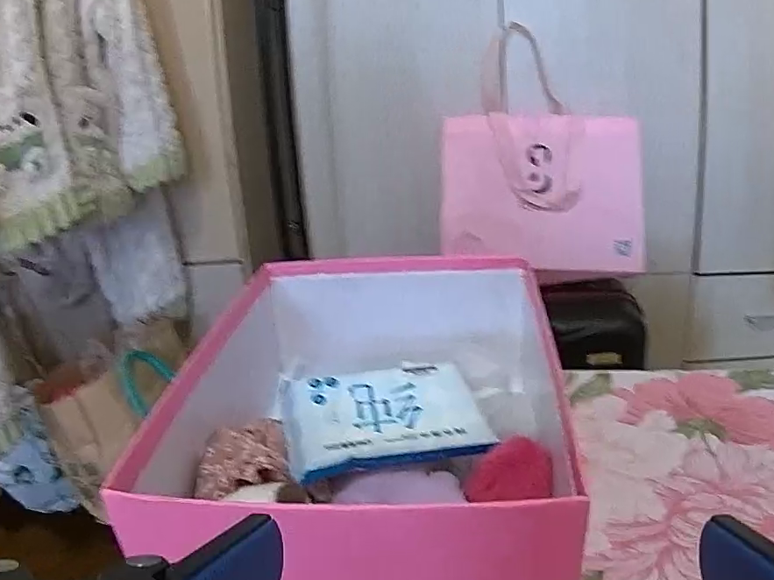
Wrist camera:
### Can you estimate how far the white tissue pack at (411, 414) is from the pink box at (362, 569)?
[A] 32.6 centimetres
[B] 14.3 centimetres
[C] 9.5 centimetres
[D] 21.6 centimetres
B

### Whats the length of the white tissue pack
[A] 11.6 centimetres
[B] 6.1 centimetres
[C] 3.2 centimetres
A

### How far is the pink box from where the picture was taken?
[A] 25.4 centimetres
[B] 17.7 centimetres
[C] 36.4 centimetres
A

